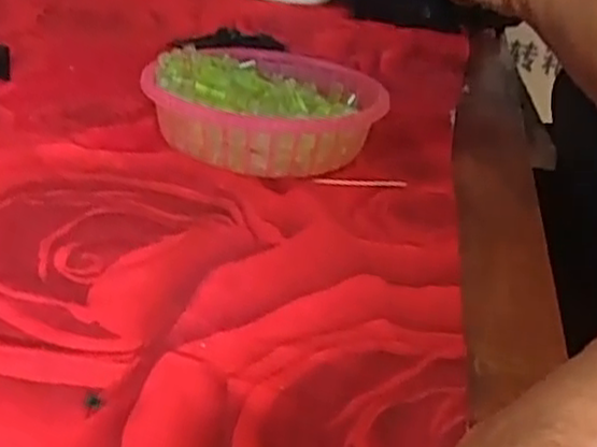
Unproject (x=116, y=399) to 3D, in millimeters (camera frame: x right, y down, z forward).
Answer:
(-70, 68, 308)

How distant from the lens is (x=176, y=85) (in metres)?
0.51

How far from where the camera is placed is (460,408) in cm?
33.5

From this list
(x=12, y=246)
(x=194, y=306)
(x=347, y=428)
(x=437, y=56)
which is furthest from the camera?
(x=437, y=56)

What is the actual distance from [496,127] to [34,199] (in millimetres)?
445

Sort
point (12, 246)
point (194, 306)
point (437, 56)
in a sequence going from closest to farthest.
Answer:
1. point (194, 306)
2. point (12, 246)
3. point (437, 56)

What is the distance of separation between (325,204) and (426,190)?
79 mm

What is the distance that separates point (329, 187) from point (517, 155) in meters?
0.24

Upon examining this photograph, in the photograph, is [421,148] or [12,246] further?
[421,148]

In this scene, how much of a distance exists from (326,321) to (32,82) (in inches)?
15.21

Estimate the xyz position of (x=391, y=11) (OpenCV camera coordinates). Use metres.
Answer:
(0.120, -0.275, 1.041)

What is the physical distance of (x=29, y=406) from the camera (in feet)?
0.99

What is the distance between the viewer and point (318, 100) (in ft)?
1.80

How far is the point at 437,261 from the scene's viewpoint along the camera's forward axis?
1.446 feet

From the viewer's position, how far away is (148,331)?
0.35 meters

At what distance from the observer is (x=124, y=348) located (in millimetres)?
338

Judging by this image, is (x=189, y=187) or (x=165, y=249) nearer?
(x=165, y=249)

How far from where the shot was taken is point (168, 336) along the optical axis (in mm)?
340

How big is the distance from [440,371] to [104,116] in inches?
13.70

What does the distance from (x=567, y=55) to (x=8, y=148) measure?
39.5cm

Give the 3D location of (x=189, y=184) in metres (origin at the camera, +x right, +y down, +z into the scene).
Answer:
(-0.067, -0.024, 0.495)

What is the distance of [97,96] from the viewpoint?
2.085 ft

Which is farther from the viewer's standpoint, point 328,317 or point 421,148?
point 421,148
